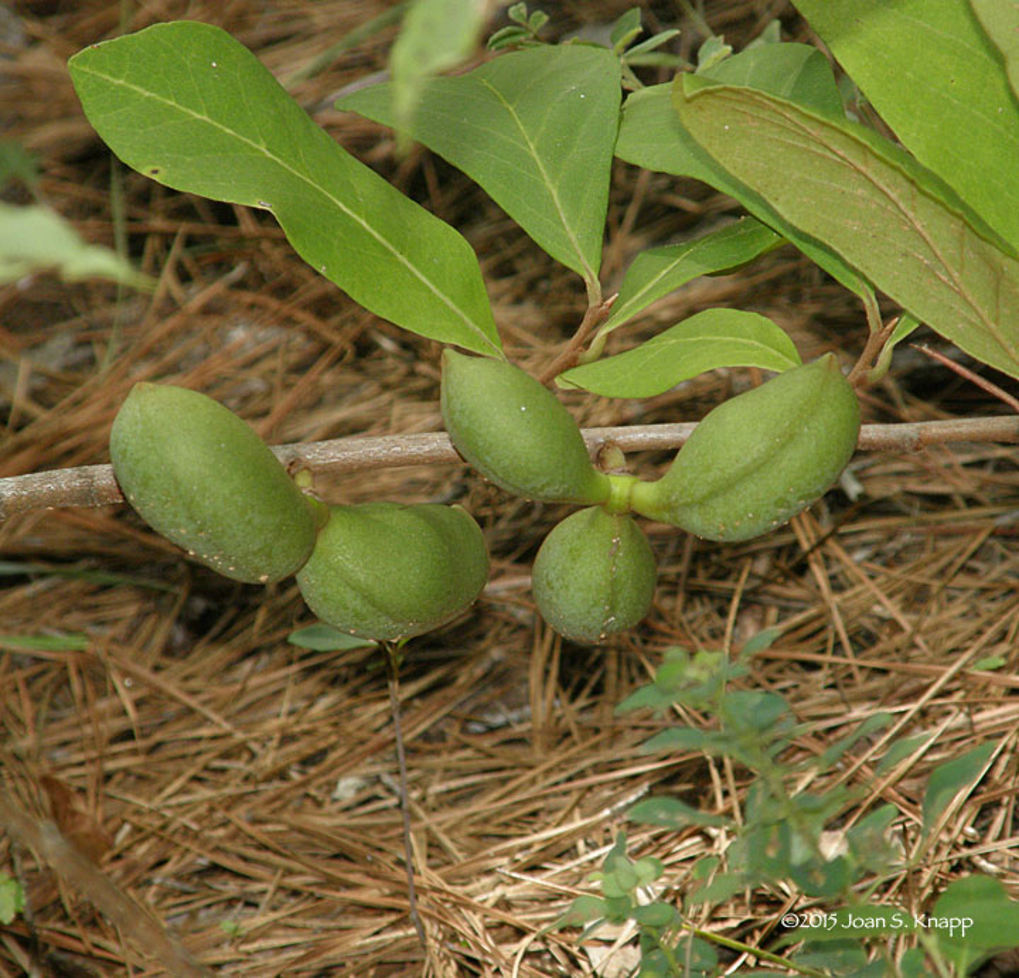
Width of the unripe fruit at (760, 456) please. 2.3cm.
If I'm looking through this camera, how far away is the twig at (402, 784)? 35.6cm.
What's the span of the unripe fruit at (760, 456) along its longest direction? 4.0cm.
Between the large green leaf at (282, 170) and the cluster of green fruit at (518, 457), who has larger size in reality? The cluster of green fruit.
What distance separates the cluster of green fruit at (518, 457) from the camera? 26.8cm.
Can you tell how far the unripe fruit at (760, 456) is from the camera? 26.6cm.
